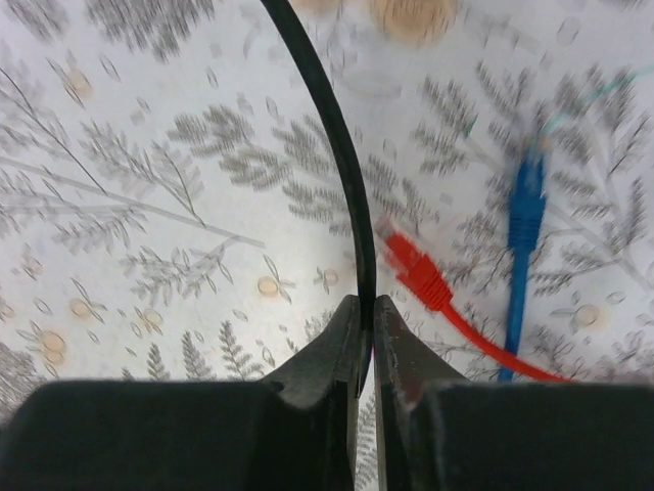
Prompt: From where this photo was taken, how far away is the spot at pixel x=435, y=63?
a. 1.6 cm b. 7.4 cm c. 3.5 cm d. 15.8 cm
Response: d

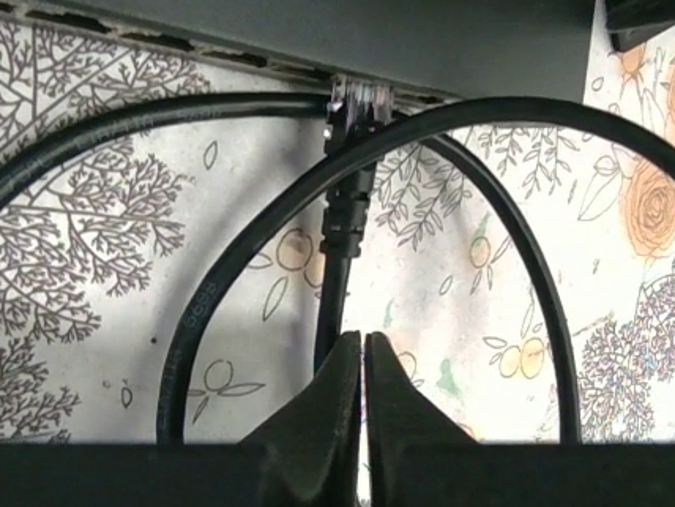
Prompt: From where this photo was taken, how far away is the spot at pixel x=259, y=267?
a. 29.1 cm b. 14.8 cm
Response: b

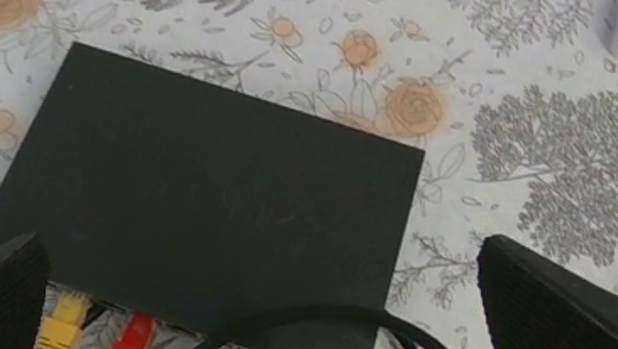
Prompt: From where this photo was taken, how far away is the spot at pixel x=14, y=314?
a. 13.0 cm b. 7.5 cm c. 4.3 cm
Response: a

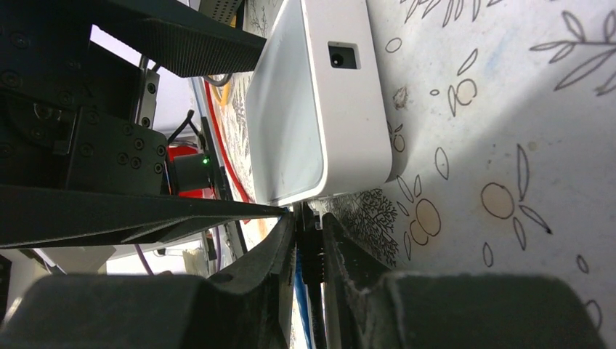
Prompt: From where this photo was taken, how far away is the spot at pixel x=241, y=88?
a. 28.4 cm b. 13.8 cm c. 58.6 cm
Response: a

